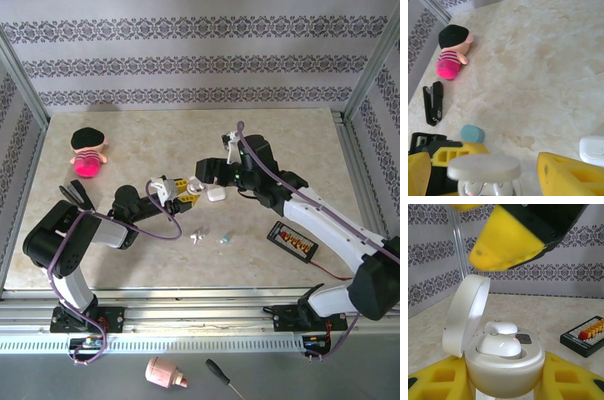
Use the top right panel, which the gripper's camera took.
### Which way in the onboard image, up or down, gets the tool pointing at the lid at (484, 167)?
down

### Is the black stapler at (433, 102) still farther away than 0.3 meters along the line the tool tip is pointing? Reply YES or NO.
YES

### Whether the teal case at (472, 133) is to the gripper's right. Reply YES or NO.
NO

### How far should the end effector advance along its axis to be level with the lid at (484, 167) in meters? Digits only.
0.013

